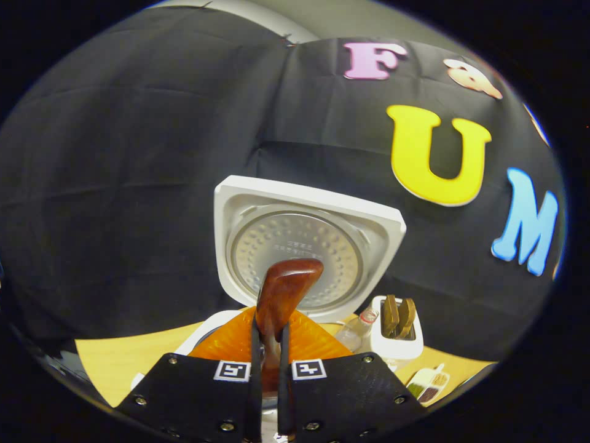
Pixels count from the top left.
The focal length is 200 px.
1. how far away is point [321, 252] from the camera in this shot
Around 23.6 centimetres.
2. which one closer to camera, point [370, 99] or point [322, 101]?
It looks like point [370, 99] is nearer.
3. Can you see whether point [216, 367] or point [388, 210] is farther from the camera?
Point [388, 210], by depth.
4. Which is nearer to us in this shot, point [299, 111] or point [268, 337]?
That's point [268, 337].
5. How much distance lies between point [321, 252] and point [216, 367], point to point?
Looks like 19.2 centimetres.
